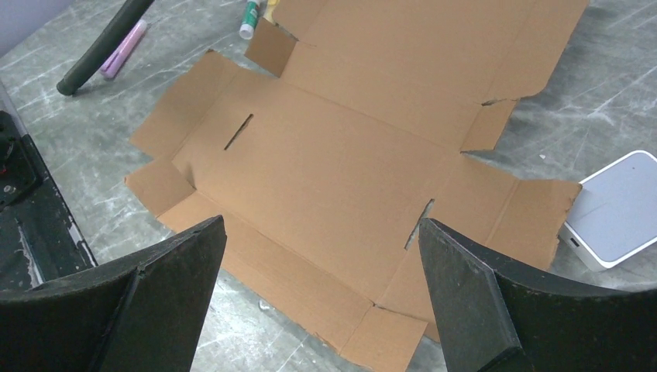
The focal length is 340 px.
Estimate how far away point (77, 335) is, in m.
0.064
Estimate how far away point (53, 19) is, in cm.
65.5
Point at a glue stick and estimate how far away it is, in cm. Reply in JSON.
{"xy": [247, 22], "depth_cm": 49.7}
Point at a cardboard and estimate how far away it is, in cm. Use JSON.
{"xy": [313, 151], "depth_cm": 40.0}
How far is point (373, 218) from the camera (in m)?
0.352
